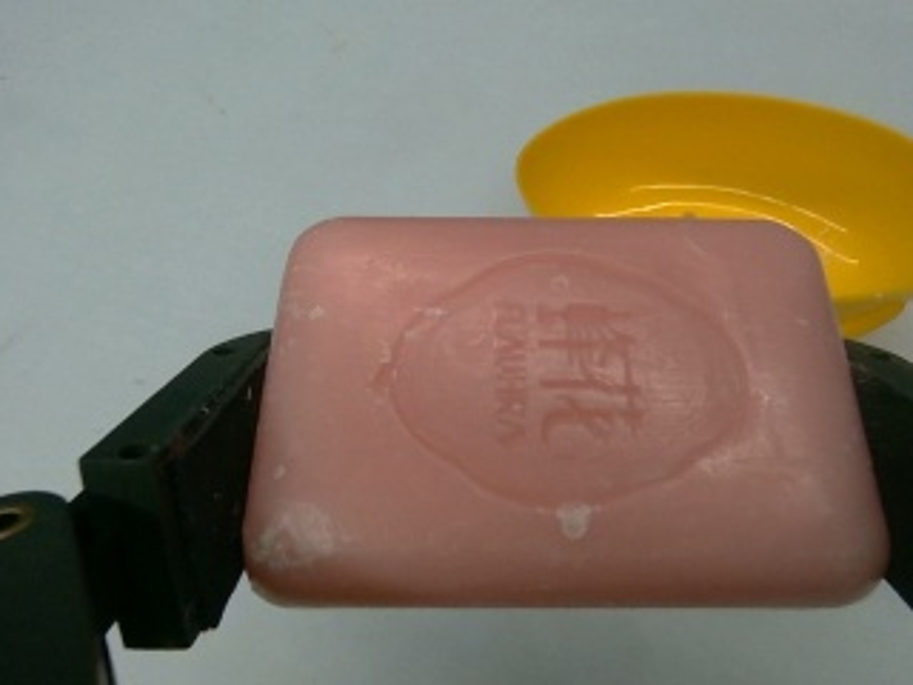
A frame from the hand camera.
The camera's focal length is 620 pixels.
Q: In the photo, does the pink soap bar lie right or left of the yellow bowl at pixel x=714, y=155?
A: Left
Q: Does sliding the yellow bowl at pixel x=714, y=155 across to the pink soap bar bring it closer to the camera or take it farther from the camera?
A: Closer
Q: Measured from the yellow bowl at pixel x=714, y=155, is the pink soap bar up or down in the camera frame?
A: Down
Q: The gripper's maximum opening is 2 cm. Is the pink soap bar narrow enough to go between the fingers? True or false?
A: False
